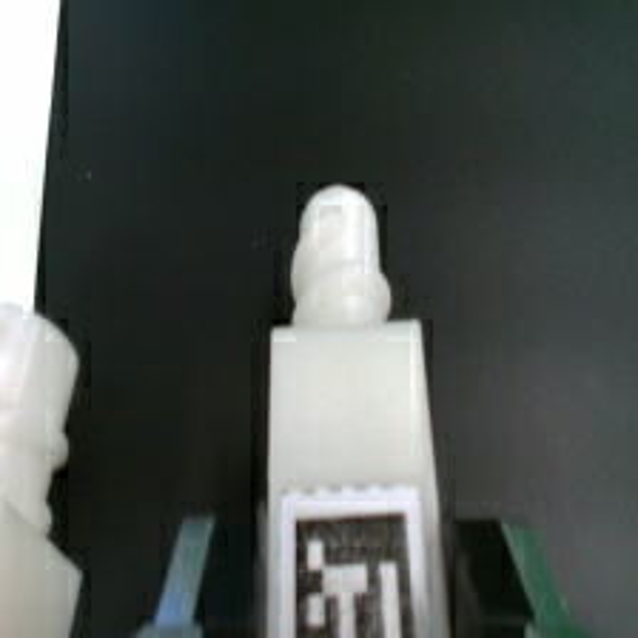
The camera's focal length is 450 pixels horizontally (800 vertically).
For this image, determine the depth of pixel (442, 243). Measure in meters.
Approximately 0.135 m.

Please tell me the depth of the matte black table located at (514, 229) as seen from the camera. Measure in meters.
Roughly 0.136 m from the viewpoint.

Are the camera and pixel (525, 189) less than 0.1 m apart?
No.

